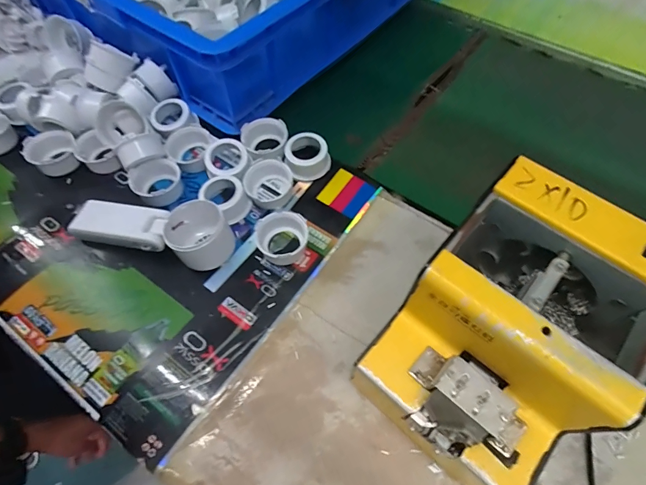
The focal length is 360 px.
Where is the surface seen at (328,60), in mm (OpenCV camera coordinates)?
(8, -262, 520)

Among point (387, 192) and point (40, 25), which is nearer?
point (387, 192)

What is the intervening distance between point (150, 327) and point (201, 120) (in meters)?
0.262

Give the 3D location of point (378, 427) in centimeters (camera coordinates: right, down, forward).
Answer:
(4.7, 15.5, 30.2)

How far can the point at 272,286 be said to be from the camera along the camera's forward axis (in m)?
0.367

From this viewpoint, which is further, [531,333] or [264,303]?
[264,303]

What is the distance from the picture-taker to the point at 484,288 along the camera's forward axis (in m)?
0.208

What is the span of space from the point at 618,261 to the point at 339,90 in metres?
0.404

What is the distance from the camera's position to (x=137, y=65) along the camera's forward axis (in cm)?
47.1

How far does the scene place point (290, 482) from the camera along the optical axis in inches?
11.10

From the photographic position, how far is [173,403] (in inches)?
11.98

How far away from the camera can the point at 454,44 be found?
2.048 ft

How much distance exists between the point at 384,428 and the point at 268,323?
0.452 ft

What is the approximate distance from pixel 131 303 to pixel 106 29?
0.361 meters

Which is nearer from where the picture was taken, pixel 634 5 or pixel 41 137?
pixel 41 137

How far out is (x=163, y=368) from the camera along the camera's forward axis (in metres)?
0.319

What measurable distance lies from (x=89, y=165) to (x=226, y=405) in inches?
12.48

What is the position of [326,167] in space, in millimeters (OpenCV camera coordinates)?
(5, -88, 425)

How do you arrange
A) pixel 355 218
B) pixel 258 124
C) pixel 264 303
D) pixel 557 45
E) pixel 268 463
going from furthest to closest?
1. pixel 557 45
2. pixel 258 124
3. pixel 355 218
4. pixel 264 303
5. pixel 268 463

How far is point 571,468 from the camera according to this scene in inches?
11.38

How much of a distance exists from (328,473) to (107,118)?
430 mm

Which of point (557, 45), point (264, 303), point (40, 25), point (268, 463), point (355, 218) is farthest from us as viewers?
point (557, 45)

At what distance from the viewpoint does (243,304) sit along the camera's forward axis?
0.358 meters
